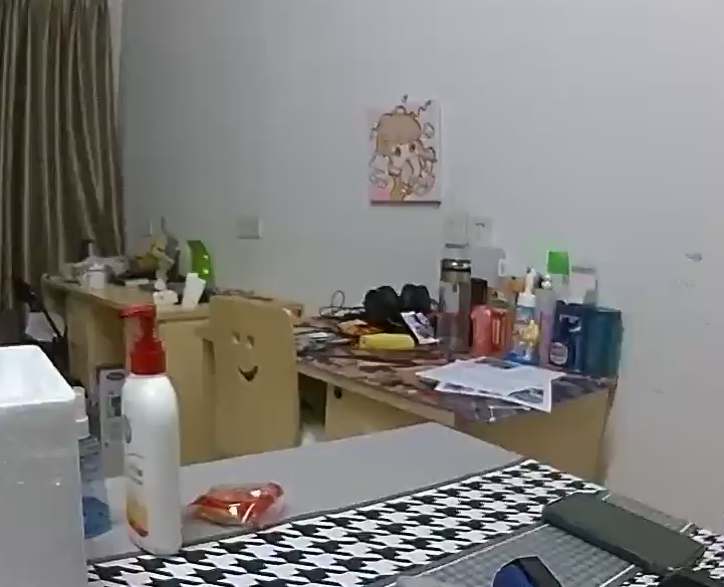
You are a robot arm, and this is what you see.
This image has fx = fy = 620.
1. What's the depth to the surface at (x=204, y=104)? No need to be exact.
2.82 m
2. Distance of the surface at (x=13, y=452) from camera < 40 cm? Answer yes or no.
Yes
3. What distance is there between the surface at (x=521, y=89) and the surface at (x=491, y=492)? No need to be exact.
1.17 m
